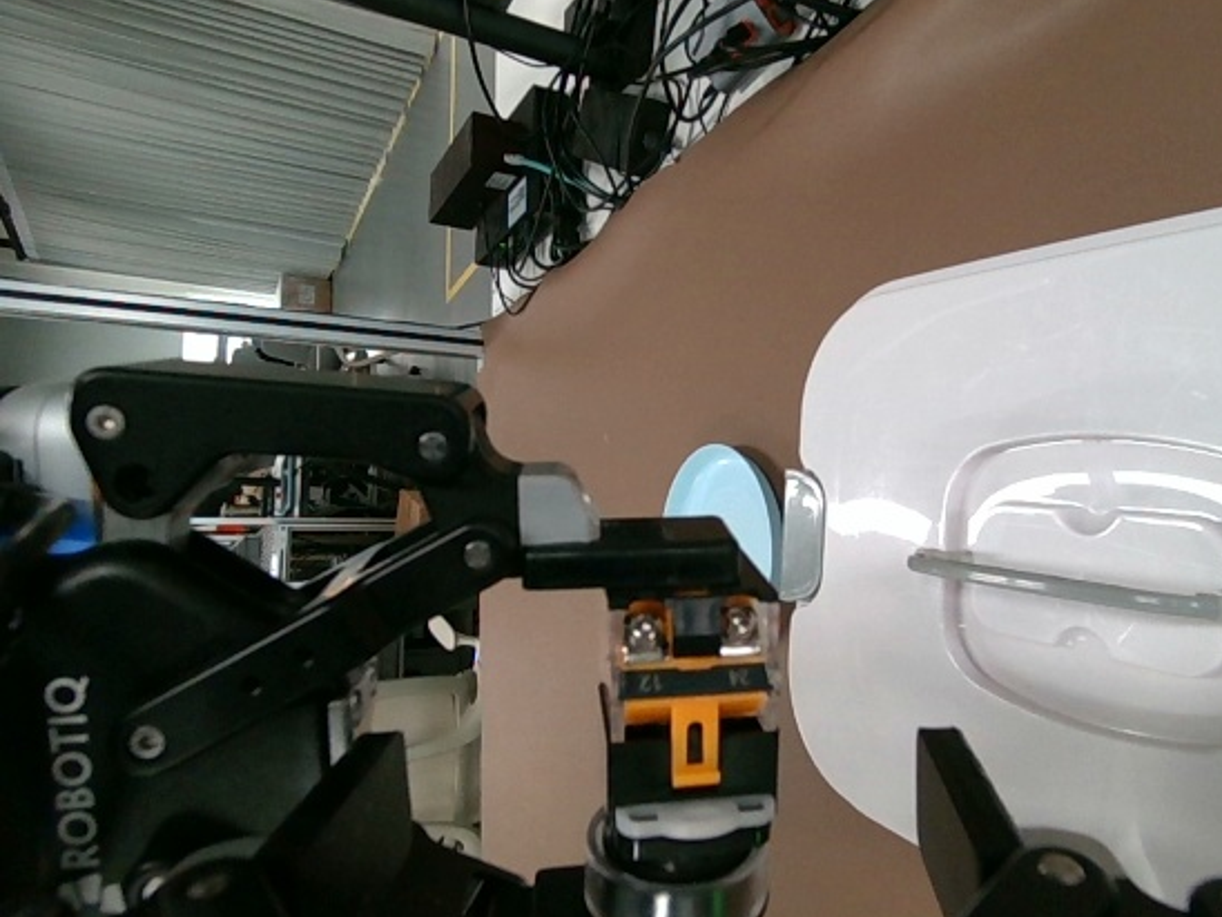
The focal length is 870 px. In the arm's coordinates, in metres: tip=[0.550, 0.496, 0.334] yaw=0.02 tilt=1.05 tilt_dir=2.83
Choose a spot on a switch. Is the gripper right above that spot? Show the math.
Switch: at (690, 728)
Spot straight below the gripper: (1198, 676)
Gap right in the picture ≈ 0.011 m (measured in the arm's xy plane; from this camera angle, the point appears left of the landing spot)
Gap up in the picture ≈ 0.005 m (measured in the arm's xy plane; from this camera angle, the point appears below the landing spot)
Picture right, in the arm's axes = (cos(yaw), sin(yaw)) = (cos(0.02), sin(0.02)) = (1.000, 0.020)
Picture up, in the arm's axes = (-sin(yaw), cos(yaw)) = (-0.020, 1.000)
Move = gap right * picture right + gap up * picture up = 0.011 * (1.000, 0.020) + 0.005 * (-0.020, 1.000) = (0.011, 0.005) m
New position = tip + move = (0.550, 0.496) + (0.011, 0.005) = (0.561, 0.501) m
Length of the move = sqrt(0.011^2 + 0.005^2) = 0.012 m
Lined up (within 0.02 m)? 0.012 < 0.02, so yes
